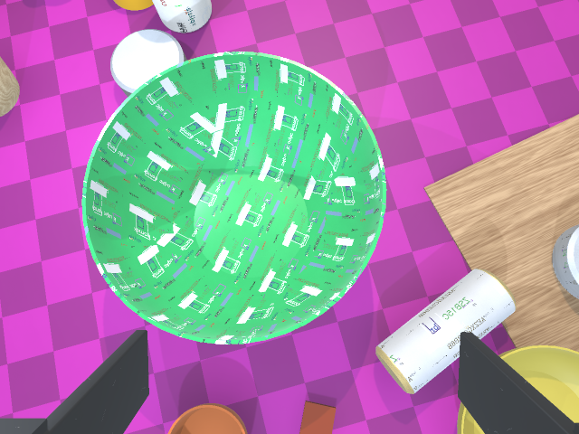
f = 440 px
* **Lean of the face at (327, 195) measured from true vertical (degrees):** 40
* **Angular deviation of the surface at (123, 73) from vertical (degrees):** 90
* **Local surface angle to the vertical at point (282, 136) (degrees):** 39
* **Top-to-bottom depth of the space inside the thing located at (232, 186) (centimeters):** 12.4
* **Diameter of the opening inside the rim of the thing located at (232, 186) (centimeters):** 24.6
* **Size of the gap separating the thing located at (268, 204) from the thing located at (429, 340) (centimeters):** 7.7
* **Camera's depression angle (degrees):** 76
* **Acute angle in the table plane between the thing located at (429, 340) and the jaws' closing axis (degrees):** 37
